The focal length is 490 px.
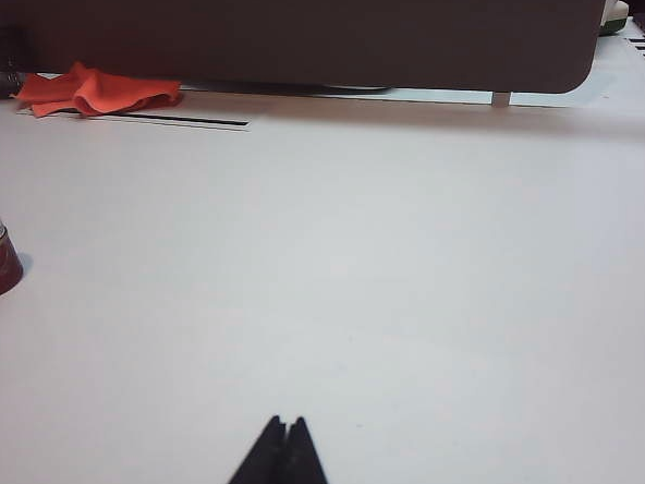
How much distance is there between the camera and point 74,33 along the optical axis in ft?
2.702

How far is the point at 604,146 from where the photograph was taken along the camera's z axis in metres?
0.544

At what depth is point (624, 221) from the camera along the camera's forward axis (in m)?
0.411

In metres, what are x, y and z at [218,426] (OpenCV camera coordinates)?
(-0.055, 0.098, 0.266)

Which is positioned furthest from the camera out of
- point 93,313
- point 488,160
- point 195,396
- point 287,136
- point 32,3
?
point 32,3

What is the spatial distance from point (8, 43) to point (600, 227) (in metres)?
0.916

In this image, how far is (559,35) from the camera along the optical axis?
59.3 cm

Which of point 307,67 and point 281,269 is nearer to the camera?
point 281,269

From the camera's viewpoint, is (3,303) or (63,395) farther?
(3,303)

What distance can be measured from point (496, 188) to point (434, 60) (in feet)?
0.860

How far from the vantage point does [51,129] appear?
2.276 feet

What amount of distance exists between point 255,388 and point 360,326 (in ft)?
0.260

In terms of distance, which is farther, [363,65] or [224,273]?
[363,65]

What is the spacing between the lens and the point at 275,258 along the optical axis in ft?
1.300

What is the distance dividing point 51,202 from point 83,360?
253 millimetres

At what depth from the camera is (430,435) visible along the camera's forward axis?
25.2cm

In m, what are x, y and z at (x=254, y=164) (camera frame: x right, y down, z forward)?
(-0.076, -0.087, 0.557)

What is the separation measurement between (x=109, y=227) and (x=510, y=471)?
37.9 centimetres

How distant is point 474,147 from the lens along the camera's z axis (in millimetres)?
561

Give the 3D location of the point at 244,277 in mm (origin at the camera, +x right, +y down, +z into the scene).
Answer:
(-59, 27, 378)

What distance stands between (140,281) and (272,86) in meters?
0.507

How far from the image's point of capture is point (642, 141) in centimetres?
54.9

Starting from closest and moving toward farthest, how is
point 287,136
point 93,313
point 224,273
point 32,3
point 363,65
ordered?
point 93,313 < point 224,273 < point 287,136 < point 363,65 < point 32,3
